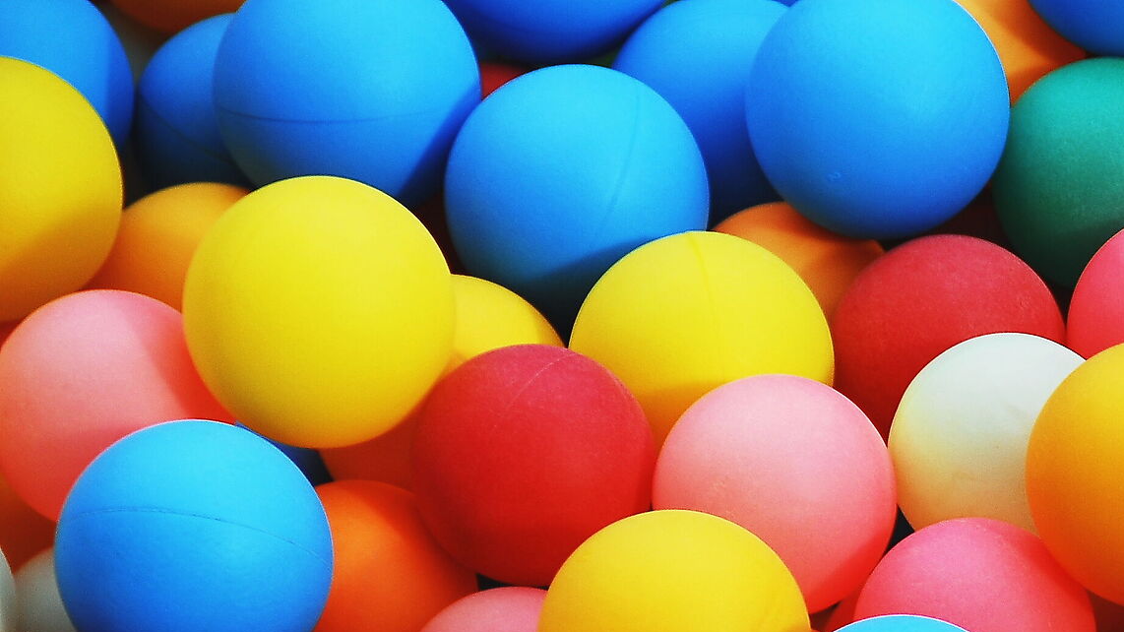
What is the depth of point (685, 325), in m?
3.602
